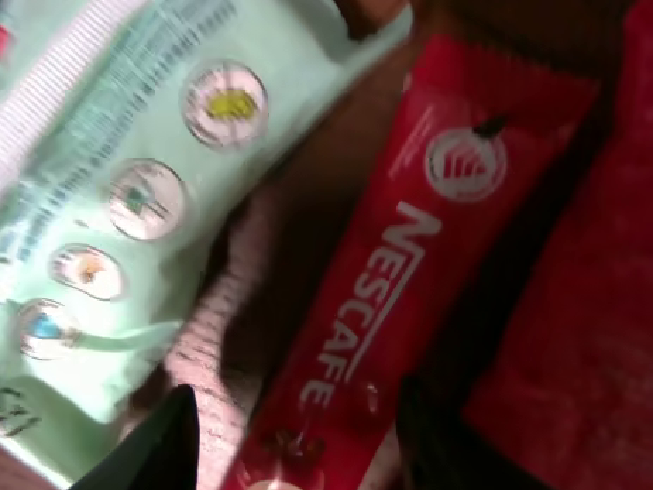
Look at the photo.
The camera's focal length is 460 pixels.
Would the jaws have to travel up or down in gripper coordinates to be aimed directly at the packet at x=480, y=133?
up
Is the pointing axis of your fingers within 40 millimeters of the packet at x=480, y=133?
no
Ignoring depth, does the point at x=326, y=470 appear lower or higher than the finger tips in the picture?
lower
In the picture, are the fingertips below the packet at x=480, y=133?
yes
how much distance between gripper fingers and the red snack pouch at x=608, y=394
59 millimeters
